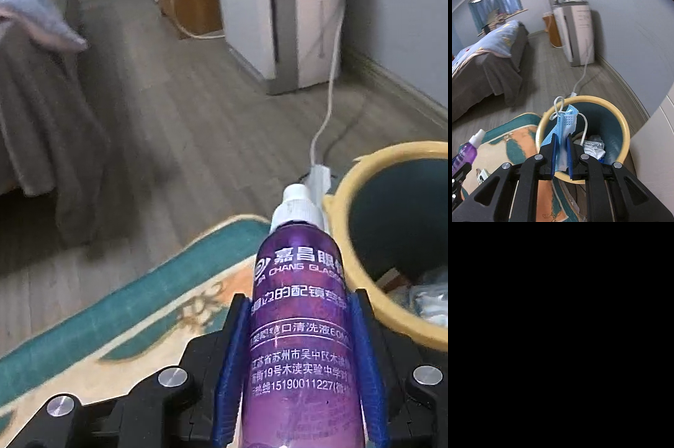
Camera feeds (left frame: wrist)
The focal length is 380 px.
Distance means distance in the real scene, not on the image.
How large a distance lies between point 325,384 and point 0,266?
86.2 centimetres

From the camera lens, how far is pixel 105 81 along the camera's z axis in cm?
128.7

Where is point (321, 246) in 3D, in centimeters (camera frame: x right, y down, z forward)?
(3.2, 0.7, 12.3)

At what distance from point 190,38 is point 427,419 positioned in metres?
1.61

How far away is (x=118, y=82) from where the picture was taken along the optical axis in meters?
1.26

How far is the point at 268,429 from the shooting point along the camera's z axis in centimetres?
8.0

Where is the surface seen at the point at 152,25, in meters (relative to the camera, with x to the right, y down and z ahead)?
(-0.386, -0.948, 1.668)

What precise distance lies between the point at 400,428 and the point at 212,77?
120.2cm

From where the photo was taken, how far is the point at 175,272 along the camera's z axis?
36.0 cm

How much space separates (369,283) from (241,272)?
11.8 centimetres

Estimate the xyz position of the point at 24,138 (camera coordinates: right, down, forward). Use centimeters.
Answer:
(-35.7, -14.3, 59.7)

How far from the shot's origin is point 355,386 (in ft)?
0.29

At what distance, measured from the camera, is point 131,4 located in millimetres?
2092

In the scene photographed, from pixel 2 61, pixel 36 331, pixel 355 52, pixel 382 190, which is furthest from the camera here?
pixel 355 52

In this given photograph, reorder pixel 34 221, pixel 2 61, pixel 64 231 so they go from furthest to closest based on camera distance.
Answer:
pixel 34 221, pixel 64 231, pixel 2 61

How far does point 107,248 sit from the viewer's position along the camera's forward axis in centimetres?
74.1

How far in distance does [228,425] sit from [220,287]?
10.54 inches

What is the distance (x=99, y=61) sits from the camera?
1.45 m

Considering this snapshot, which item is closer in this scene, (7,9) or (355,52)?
(7,9)

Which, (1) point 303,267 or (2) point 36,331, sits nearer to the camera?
(1) point 303,267

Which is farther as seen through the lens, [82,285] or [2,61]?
[82,285]

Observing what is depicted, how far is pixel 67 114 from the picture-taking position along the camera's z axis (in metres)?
0.71

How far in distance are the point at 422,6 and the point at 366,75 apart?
1.025 feet
